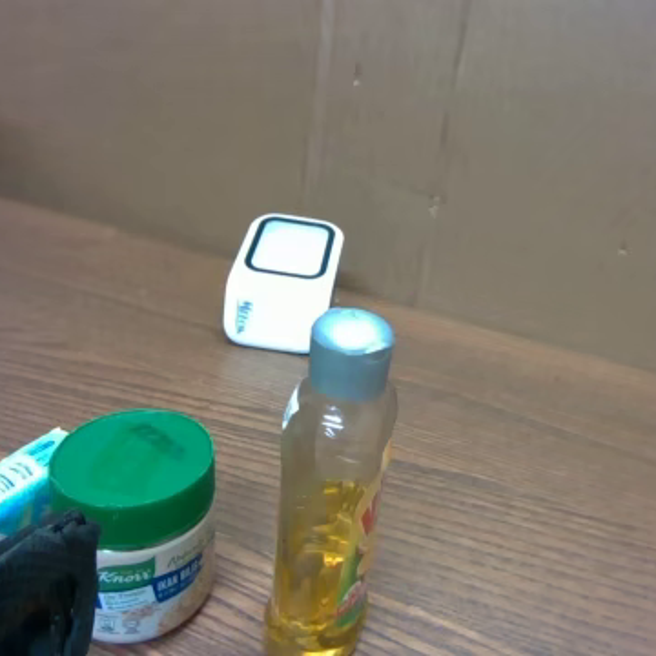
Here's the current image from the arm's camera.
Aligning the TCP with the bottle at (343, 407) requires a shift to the left.
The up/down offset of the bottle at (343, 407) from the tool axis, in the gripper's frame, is 4.6 centimeters down.
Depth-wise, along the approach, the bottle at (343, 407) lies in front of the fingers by 11.3 centimeters.
